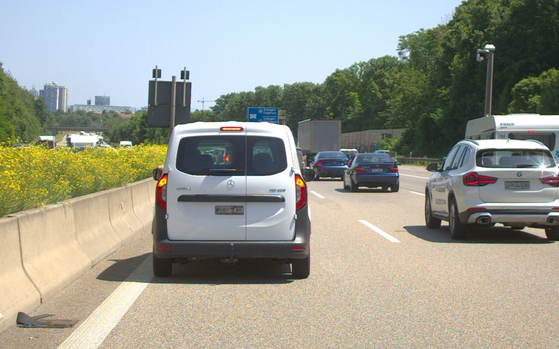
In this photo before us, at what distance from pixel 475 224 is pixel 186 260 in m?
7.85

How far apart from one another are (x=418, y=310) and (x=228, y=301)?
1.87m

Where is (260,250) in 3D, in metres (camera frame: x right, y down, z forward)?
(-0.20, 0.80, 13.07)

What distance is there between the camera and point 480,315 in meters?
11.2

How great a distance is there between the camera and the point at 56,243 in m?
13.0

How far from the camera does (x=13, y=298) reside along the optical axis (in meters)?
10.3

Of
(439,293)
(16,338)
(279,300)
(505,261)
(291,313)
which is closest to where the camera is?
(16,338)

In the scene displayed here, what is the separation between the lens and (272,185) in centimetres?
1313

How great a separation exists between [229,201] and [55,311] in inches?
102

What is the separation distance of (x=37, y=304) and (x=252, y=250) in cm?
287

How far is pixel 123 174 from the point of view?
19.9m

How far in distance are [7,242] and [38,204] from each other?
5.21ft

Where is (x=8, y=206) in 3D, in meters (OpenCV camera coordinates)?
(-2.36, 0.28, 10.75)

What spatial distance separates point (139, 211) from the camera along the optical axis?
2134cm

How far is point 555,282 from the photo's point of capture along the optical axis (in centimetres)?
1402

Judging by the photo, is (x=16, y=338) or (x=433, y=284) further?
(x=433, y=284)

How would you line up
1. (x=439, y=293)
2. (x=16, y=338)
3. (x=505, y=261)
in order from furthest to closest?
1. (x=505, y=261)
2. (x=439, y=293)
3. (x=16, y=338)

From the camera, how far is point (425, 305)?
1190 cm

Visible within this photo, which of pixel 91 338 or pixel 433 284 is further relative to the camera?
pixel 433 284

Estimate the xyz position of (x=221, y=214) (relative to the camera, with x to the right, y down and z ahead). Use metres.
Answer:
(-0.63, 0.42, 13.18)

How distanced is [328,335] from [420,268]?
5.86 meters

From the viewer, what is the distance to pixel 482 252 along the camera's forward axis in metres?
17.9
